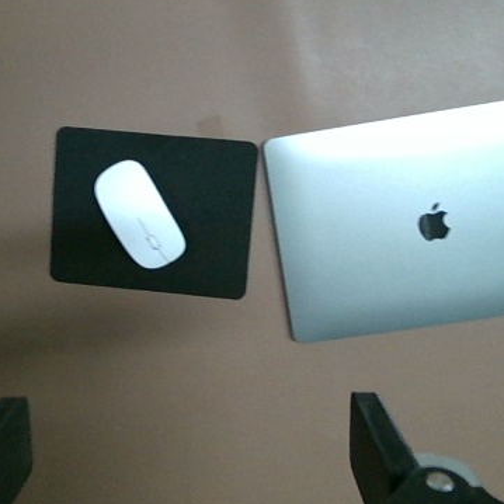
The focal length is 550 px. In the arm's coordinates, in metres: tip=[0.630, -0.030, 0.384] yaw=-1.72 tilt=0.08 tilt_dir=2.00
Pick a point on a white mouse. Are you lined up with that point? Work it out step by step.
White mouse: pixel (134, 208)
Spot straight below the gripper: (243, 212)
Error right in the image ≈ -0.105 m
Error up in the image ≈ 0.008 m
Image right, in the arm's axes = (cos(yaw), sin(yaw)) = (cos(-1.72), sin(-1.72)) = (-0.149, -0.989)
Image up, in the arm's axes = (-sin(yaw), cos(yaw)) = (0.989, -0.149)
Move = error right · image right + error up · image up = -0.105 · (-0.149, -0.989) + 0.008 · (0.989, -0.149) = (0.024, 0.103) m
Target = tip + move = (0.630, -0.030) + (0.024, 0.103) = (0.654, 0.073) m
Distance to move = √(0.024² + 0.103²) = 0.106 m
Lined up (within 0.02 m)? 0.106 ≥ 0.02, so no
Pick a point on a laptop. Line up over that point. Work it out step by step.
Laptop: pixel (442, 216)
Spot straight below the gripper: (243, 212)
Error right in the image ≈ 0.195 m
Error up in the image ≈ -0.006 m
Image right, in the arm's axes = (cos(yaw), sin(yaw)) = (cos(-1.72), sin(-1.72)) = (-0.149, -0.989)
Image up, in the arm's axes = (-sin(yaw), cos(yaw)) = (0.989, -0.149)
Move = error right · image right + error up · image up = 0.195 · (-0.149, -0.989) + (-0.006) · (0.989, -0.149) = (-0.035, -0.192) m
Target = tip + move = (0.630, -0.030) + (-0.035, -0.192) = (0.595, -0.222) m
Distance to move = √((-0.035)² + (-0.192)²) = 0.195 m
Lined up to begin with (within 0.02 m)? 0.195 ≥ 0.02, so no
